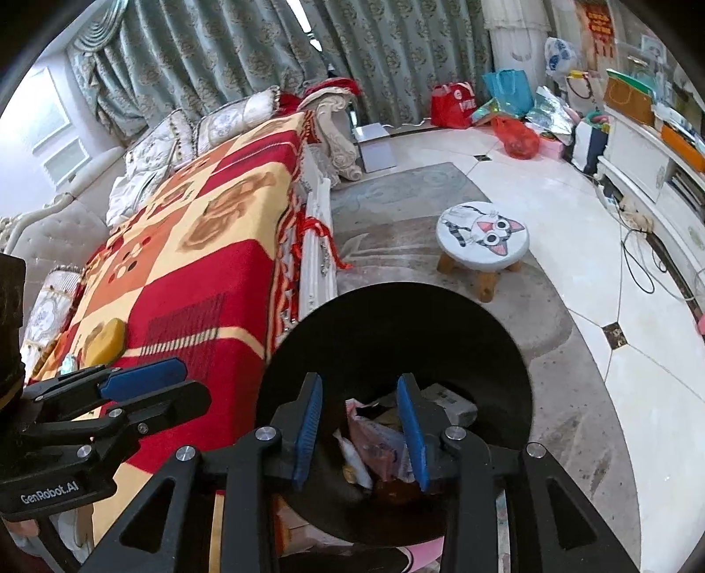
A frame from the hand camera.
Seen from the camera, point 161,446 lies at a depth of 17.6 cm.
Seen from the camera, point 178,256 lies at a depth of 35.4 cm.
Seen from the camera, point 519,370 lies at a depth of 16.1 cm.
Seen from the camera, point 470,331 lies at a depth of 21.6 cm.
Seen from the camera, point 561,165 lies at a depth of 102.7 cm.
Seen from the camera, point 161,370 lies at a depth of 13.3 cm.
